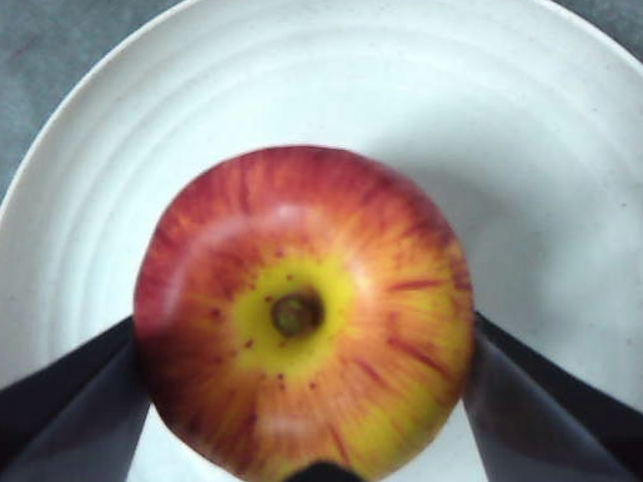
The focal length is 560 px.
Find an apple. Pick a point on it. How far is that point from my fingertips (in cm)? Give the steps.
Where the fingertips would meet: at (316, 319), depth ≈ 13.4 cm
Apple: at (302, 315), depth ≈ 9.8 cm
Ahead = object depth - fingertip depth = 9.8 - 13.4 = -3.6 cm
Right of the fingertips ≈ -0.2 cm
Down from the fingertips ≈ -0.8 cm
Distance = √(ahead² + right² + down²) = √((-3.6)² + (-0.2)² + (-0.8)²) = 3.7 cm
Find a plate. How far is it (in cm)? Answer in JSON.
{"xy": [561, 159], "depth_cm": 15.0}
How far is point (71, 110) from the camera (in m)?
0.169
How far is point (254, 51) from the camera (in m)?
0.170
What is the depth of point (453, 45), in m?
0.154
